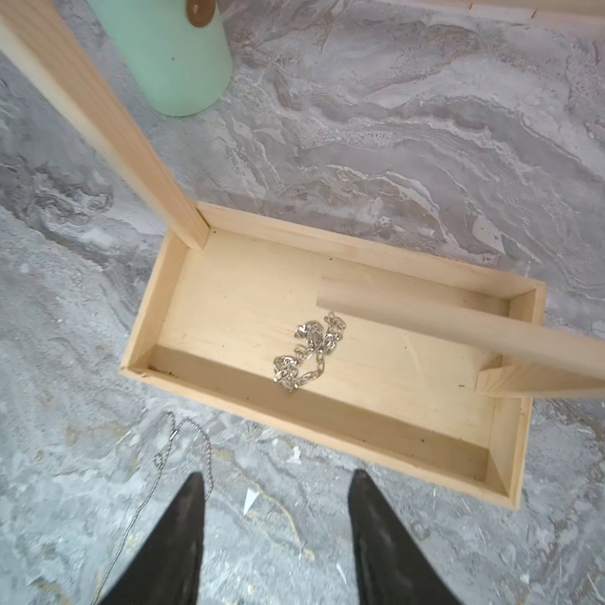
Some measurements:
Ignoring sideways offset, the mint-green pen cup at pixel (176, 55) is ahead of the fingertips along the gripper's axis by 306 mm.
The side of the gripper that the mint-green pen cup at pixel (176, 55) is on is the left.
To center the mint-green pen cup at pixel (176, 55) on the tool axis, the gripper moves 97 mm to the left and 135 mm up.
